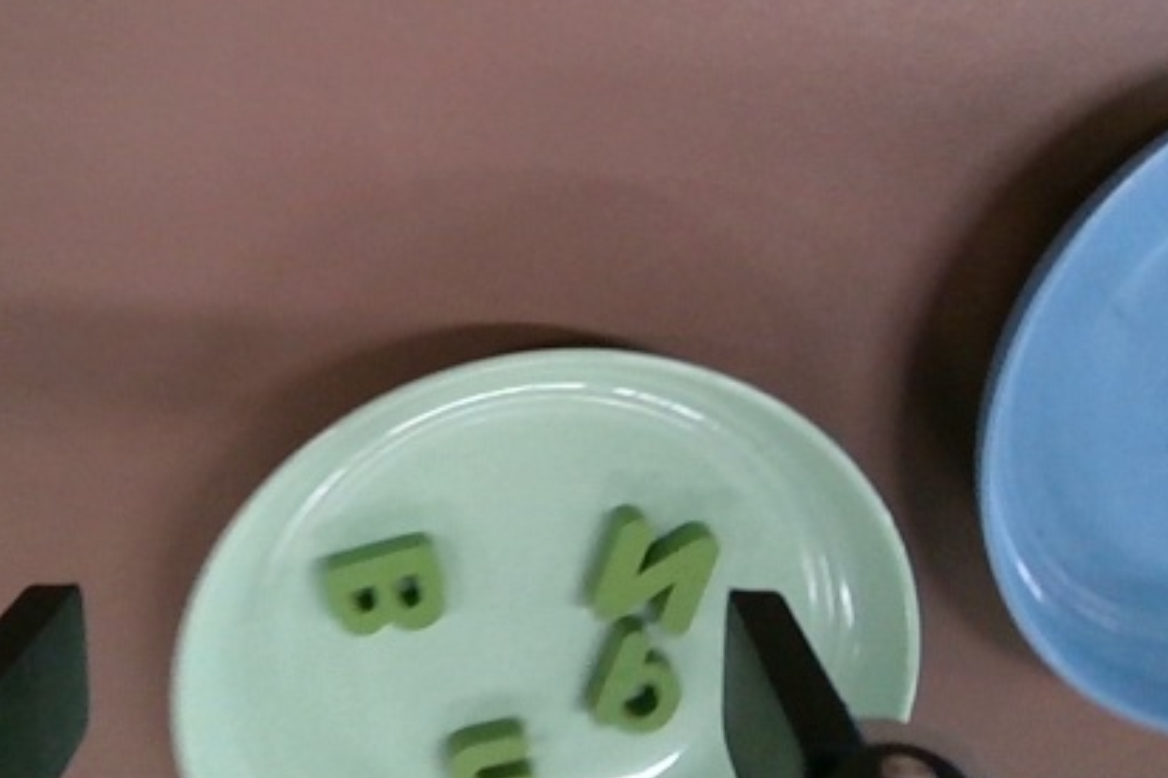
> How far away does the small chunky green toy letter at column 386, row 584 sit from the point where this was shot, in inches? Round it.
About 11in from the camera.
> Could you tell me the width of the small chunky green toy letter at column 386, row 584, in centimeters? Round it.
Roughly 3cm.
